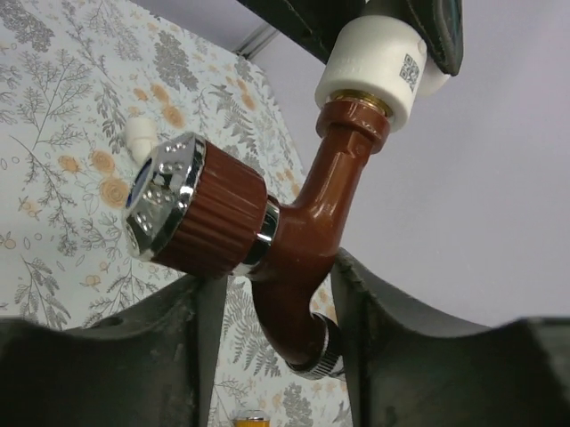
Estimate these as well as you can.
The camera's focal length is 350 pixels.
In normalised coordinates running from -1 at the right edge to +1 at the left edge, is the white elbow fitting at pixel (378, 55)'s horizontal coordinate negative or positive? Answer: negative
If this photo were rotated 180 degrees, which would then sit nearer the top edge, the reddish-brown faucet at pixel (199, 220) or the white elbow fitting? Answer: the reddish-brown faucet
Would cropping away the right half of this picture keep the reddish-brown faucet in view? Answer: yes
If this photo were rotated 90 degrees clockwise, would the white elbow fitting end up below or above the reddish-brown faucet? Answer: below
